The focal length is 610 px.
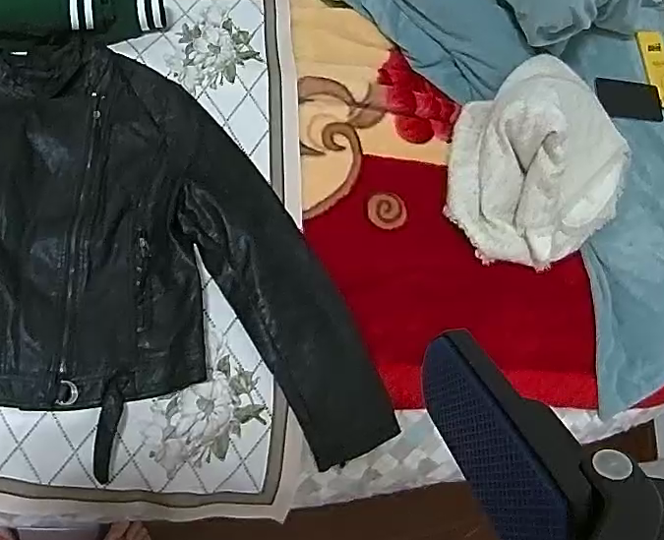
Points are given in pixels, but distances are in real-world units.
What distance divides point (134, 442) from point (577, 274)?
653 millimetres

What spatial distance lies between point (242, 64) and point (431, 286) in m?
0.41

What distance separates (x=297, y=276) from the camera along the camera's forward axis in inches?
29.06

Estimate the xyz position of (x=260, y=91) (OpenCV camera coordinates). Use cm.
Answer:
(-9.8, -25.1, 83.0)

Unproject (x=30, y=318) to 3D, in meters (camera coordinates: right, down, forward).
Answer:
(-0.339, 0.064, 0.634)

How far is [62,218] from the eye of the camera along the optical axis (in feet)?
2.22

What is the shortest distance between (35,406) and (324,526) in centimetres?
74.9

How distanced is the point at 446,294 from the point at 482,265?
76mm

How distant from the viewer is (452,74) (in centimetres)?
89.1

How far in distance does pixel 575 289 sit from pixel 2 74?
0.88 meters

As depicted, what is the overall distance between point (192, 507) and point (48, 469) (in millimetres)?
172

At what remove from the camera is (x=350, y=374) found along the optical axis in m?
0.72

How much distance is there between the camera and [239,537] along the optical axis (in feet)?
3.66

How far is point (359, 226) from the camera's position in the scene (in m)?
0.82

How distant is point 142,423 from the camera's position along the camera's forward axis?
25.46 inches

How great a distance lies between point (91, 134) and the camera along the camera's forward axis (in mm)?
721

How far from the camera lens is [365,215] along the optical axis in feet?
2.70

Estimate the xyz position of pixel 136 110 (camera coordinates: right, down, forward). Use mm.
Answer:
(-256, -209, 750)
